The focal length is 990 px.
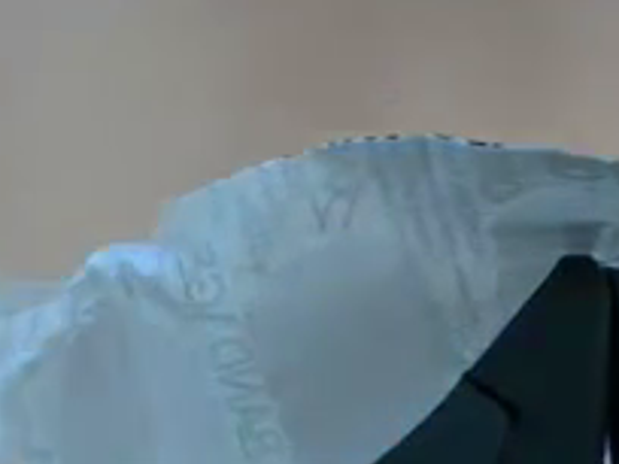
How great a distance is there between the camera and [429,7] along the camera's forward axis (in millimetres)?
283

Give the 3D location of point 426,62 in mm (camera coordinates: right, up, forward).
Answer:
(33, 48, 276)

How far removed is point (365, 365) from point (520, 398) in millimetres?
54

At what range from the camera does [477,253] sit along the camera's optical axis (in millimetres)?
117

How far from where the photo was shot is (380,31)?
10.87 inches

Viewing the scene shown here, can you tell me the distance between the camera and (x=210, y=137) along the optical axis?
0.26 metres

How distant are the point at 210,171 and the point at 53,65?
0.05 meters

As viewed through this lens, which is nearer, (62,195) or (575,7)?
(62,195)

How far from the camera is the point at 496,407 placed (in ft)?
0.23

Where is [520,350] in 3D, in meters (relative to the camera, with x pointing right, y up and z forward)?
(0.017, -0.010, 0.080)

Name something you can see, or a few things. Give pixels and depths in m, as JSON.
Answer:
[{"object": "crumpled white sachet", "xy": [320, 301], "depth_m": 0.127}]

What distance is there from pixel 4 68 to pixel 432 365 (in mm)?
166

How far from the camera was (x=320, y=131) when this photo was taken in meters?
0.26

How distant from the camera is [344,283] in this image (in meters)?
0.12

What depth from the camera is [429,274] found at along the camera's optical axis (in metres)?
0.12

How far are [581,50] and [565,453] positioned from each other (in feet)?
0.81

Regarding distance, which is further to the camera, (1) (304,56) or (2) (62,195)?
(1) (304,56)
